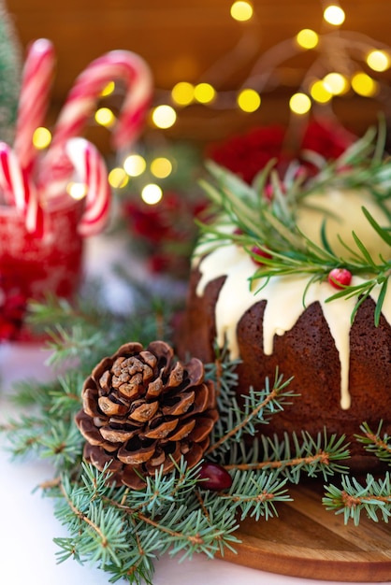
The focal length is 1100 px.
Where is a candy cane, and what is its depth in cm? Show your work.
Location: (33, 98)
Edge pixels: (22, 167), (44, 38)
Size in pixels = √((44 − 22)² + (167 − 38)²) = 131 px
Physical size ≈ 7.6 cm
Depth = focal length × physical size ÷ size in pixels = 1100 × 7.6 ÷ 131 = 63.8 cm
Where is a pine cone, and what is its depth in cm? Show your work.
Location: (145, 412)
Edge pixels: (93, 463), (199, 362)
Size in pixels = √((199 − 93)² + (463 − 362)²) = 146 px
Physical size ≈ 6.7 cm
Depth = focal length × physical size ÷ size in pixels = 1100 × 6.7 ÷ 146 = 50.5 cm
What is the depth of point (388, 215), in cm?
58.0
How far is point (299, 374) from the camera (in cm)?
52.6
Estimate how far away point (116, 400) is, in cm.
49.6
